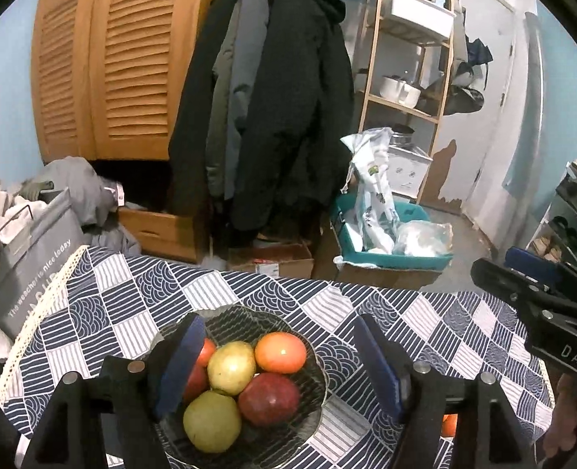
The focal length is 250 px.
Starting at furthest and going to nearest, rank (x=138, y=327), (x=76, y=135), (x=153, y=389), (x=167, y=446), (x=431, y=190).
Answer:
(x=431, y=190) → (x=76, y=135) → (x=138, y=327) → (x=167, y=446) → (x=153, y=389)

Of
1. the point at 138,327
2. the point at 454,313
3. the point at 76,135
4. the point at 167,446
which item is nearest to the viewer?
the point at 167,446

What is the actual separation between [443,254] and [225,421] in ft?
2.267

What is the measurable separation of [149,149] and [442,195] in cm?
194.8

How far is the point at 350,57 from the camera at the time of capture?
837mm

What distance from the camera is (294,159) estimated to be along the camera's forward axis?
2.198 ft

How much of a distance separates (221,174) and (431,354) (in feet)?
2.037

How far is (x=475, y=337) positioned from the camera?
0.403 metres

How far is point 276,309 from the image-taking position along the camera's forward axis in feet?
1.313

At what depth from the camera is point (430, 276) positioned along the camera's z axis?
663mm

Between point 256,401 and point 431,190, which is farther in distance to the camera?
point 431,190

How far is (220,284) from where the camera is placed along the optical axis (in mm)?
415

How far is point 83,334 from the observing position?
28.9cm

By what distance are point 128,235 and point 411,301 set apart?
0.939m

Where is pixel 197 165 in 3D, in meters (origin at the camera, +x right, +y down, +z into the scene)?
(-0.233, -0.180, 0.599)

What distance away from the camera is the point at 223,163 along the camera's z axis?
590mm

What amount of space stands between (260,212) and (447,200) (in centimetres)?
174.9

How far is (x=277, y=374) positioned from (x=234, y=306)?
135 millimetres

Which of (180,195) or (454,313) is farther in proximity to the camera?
(180,195)

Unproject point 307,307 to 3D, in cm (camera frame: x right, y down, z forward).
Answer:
(3.3, 12.3, 41.1)

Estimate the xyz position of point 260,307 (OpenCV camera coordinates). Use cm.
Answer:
(-4.6, 12.2, 40.4)

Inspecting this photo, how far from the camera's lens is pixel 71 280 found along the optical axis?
0.345 m
